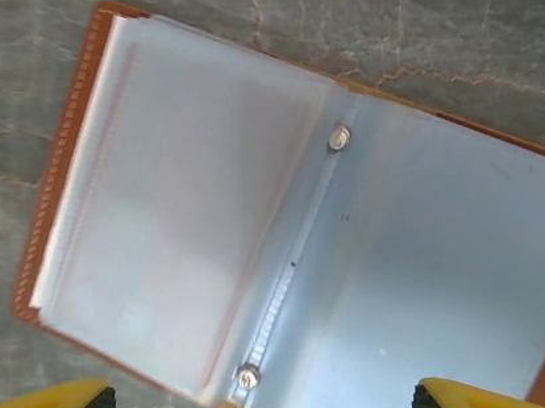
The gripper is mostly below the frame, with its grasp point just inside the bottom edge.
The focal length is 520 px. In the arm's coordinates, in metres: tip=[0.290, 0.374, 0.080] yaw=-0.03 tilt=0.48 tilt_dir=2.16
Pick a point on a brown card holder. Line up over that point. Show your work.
Brown card holder: at (335, 250)
Spot straight below the gripper: (313, 326)
Gap right in the image ≈ 0.005 m
Gap up in the image ≈ 0.020 m
Image right, in the arm's axes = (cos(yaw), sin(yaw)) = (cos(-0.03), sin(-0.03)) = (1.000, -0.030)
Image up, in the arm's axes = (-sin(yaw), cos(yaw)) = (0.030, 1.000)
Move = gap right · image right + gap up · image up = 0.005 · (1.000, -0.030) + 0.020 · (0.030, 1.000) = (0.006, 0.020) m
Target = tip + move = (0.290, 0.374) + (0.006, 0.020) = (0.296, 0.394) m
Length of the move = √(0.006² + 0.020²) = 0.021 m
Lined up to begin with (within 0.02 m)? 0.021 ≥ 0.02, so no
